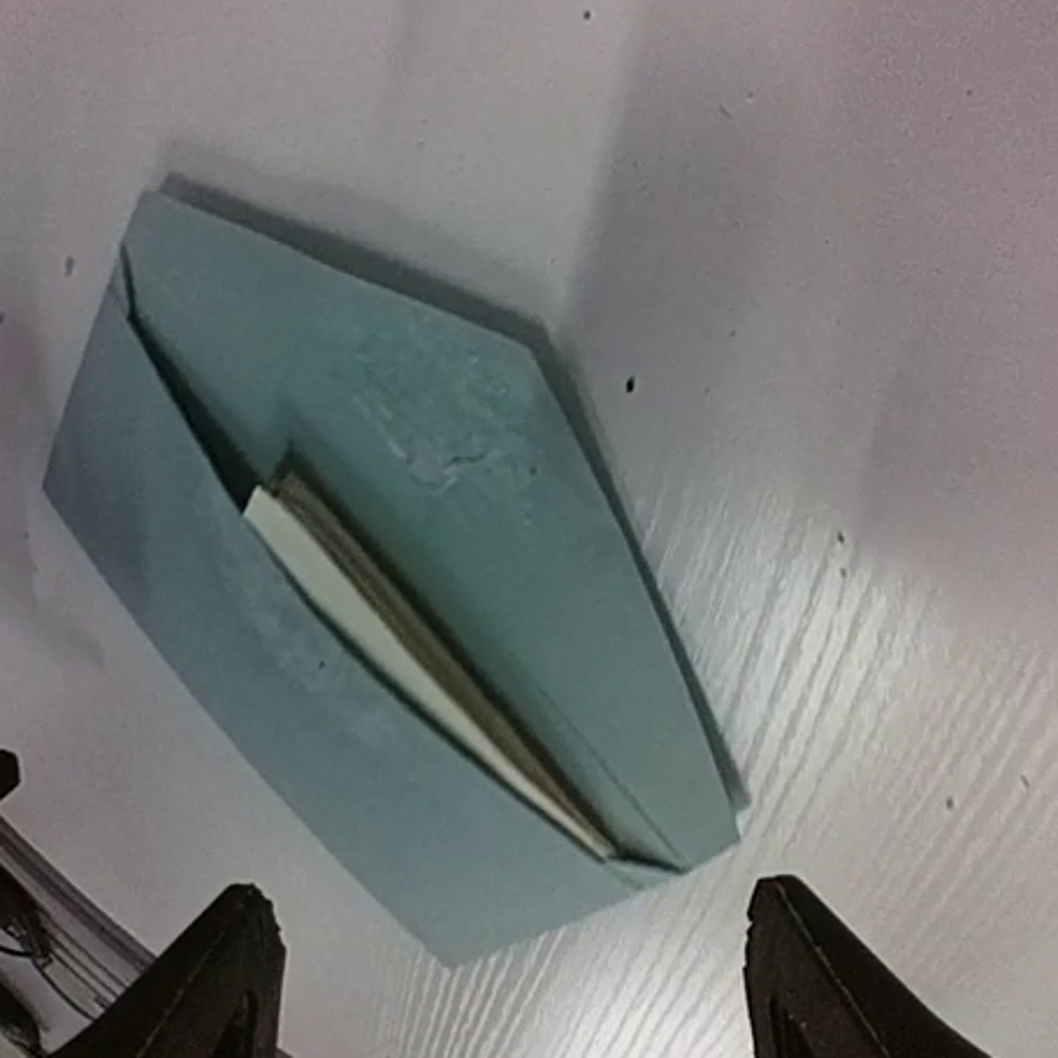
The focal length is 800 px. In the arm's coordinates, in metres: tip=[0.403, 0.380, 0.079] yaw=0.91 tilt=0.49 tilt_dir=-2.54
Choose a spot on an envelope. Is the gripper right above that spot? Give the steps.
Envelope: pixel (242, 353)
Going straight down, the gripper lands at: (693, 656)
Offset right in the picture: about -0.117 m
Offset up in the picture: about 0.061 m
Picture right, in the arm's axes = (cos(yaw), sin(yaw)) = (cos(0.91), sin(0.91)) = (0.614, 0.790)
Picture up, in the arm's axes = (-sin(yaw), cos(yaw)) = (-0.790, 0.614)
Move = offset right * picture right + offset up * picture up = -0.117 * (0.614, 0.790) + 0.061 * (-0.790, 0.614) = (-0.120, -0.055) m
Goal = tip + move = (0.403, 0.380) + (-0.120, -0.055) = (0.283, 0.325) m
Length of the move = sqrt((-0.120)^2 + (-0.055)^2) = 0.132 m
Lined up (within 0.02 m)? 0.132 >= 0.02, so no
